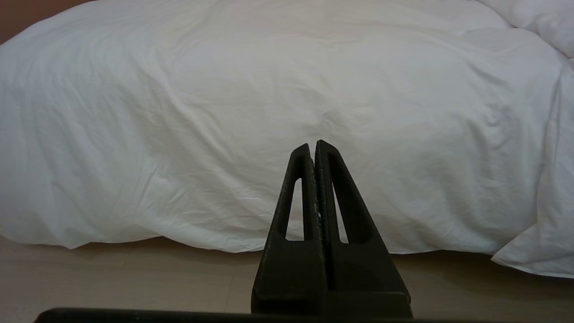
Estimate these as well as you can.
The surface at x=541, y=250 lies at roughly 51.4 cm from the camera.
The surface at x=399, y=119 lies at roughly 50.7 cm from the camera.
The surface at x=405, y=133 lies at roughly 50.7 cm from the camera.
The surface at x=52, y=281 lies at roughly 80.9 cm from the camera.
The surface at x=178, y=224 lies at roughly 64.1 cm from the camera.
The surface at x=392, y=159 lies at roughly 52.0 cm from the camera.
